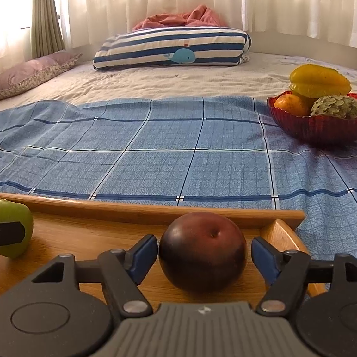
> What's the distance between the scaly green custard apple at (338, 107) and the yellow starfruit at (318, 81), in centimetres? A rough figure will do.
That's roughly 8 cm.
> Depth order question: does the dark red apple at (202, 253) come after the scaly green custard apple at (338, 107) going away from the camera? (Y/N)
N
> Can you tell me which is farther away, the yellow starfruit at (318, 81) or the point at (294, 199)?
The yellow starfruit at (318, 81) is more distant.
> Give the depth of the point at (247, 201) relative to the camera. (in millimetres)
Around 253 mm.
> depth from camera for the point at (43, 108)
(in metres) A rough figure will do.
0.51 m from the camera.
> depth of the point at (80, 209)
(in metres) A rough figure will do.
That's 0.23 m.
